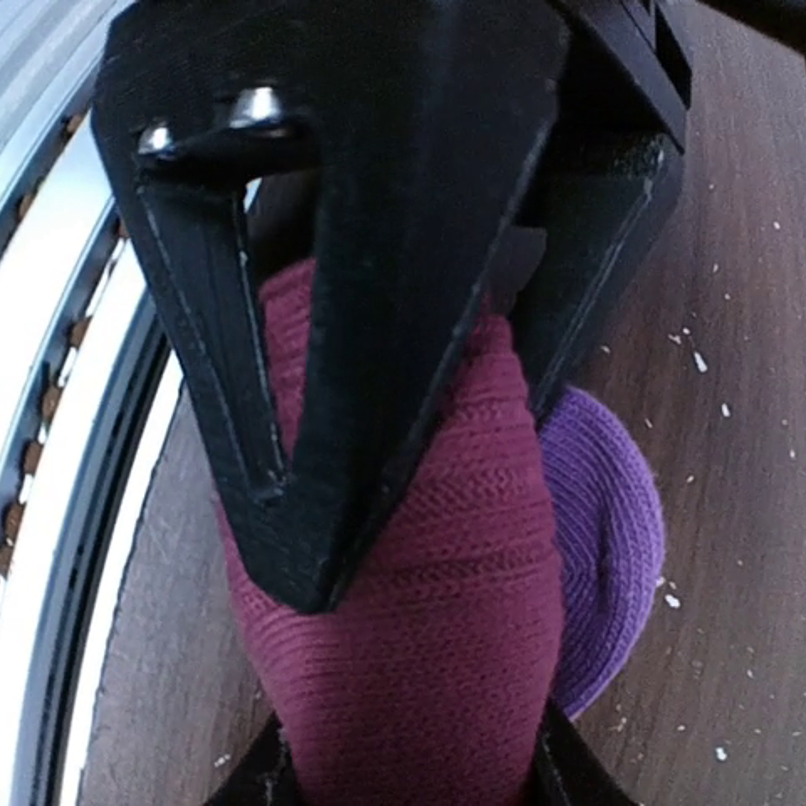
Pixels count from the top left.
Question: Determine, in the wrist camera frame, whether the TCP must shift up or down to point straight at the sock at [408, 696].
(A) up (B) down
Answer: (A) up

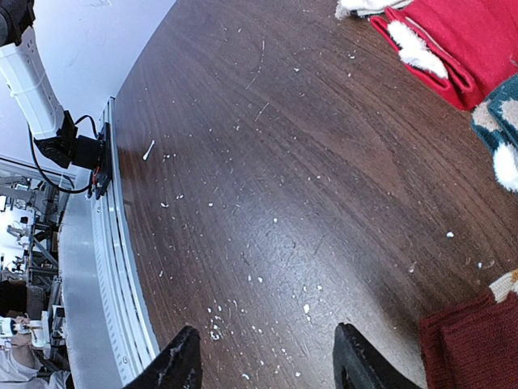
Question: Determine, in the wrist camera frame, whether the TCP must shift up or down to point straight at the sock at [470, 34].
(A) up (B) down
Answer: (A) up

